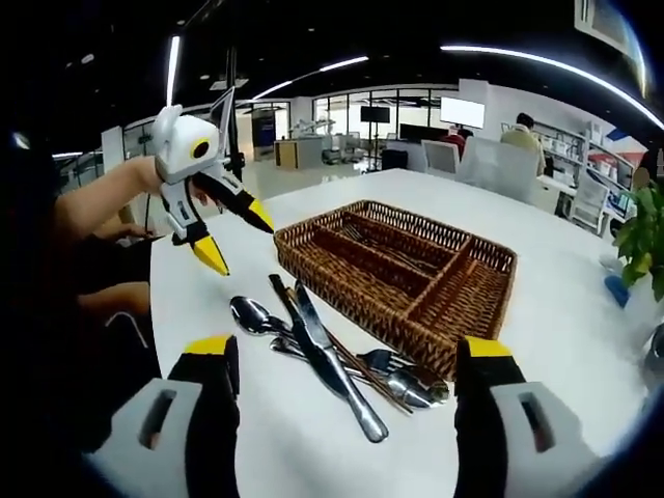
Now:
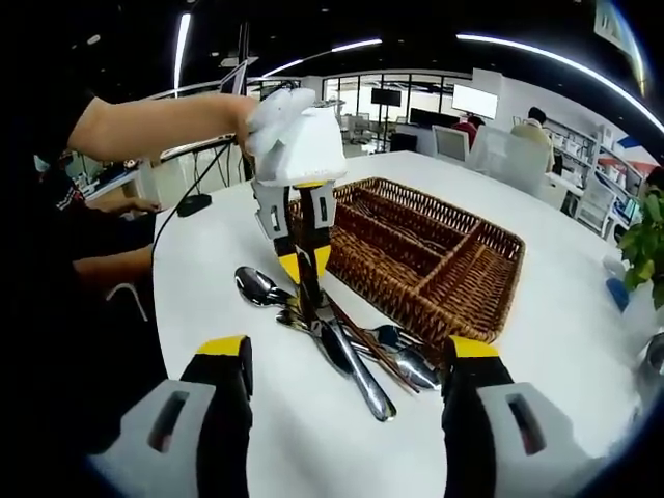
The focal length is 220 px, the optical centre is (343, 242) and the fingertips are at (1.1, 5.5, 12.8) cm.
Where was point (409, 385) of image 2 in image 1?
[402, 406]
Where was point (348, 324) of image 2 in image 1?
[340, 349]
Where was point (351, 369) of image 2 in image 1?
[345, 392]
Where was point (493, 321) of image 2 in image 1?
[486, 337]
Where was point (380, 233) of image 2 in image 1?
[369, 258]
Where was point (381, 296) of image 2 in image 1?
[372, 320]
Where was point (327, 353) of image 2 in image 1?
[322, 377]
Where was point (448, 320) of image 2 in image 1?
[437, 342]
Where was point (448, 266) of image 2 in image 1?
[439, 286]
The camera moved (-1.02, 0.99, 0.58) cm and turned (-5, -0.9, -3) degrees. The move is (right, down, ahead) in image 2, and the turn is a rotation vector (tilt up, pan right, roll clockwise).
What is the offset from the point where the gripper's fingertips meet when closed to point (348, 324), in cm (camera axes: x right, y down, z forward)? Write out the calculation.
Same point in image 1: (340, 349)
Lens distortion: small
Without the rotation = (340, 349) rotated by (5, 0.9, 3) degrees = (339, 326)
Shift in x = 339 - 348 = -9 px, too small to triangulate
Depth ~ 22.1 cm
Right of the camera ~ 0.5 cm
Down from the camera ~ 8.7 cm
Offset = (right, down, depth) - fingertips = (0.5, 8.7, 22.1) - (1.1, 5.5, 12.8) = (-0.6, 3.2, 9.3) cm
Would closing now pinch that exact spot? no
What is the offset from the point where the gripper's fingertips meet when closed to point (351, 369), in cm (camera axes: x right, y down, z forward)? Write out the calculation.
Same point in image 1: (345, 392)
Lens distortion: too large to triangulate
Depth ~ 17.4 cm
Right of the camera ~ 0.7 cm
Down from the camera ~ 11.5 cm
Offset = (right, down, depth) - fingertips = (0.7, 11.5, 17.4) - (1.1, 5.5, 12.8) = (-0.4, 6.0, 4.6) cm
Would closing now pinch that exact spot? no
